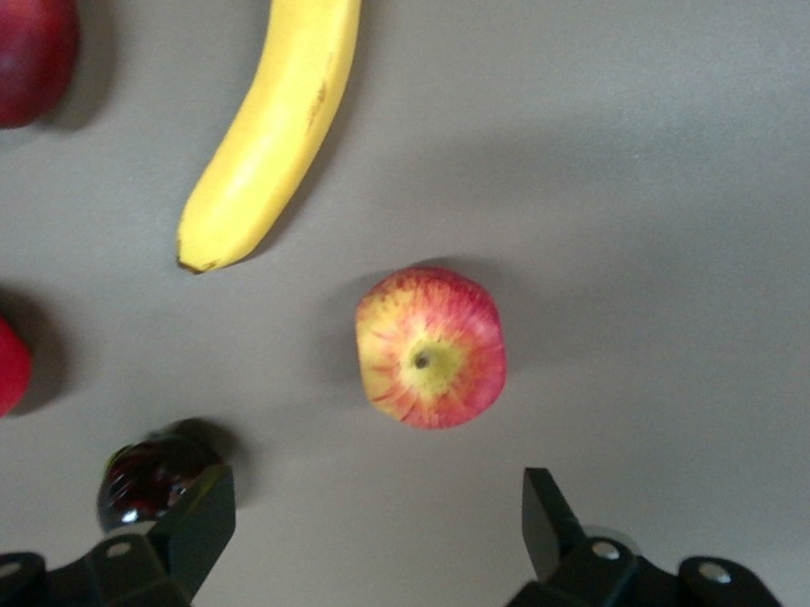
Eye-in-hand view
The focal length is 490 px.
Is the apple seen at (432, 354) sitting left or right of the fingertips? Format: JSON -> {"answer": "right"}
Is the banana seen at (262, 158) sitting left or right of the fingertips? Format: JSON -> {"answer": "left"}
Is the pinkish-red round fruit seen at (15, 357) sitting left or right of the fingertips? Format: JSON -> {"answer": "left"}
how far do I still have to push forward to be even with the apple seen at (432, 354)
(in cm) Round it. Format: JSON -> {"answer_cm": 5}
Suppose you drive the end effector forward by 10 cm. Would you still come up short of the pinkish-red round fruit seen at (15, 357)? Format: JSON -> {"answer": false}
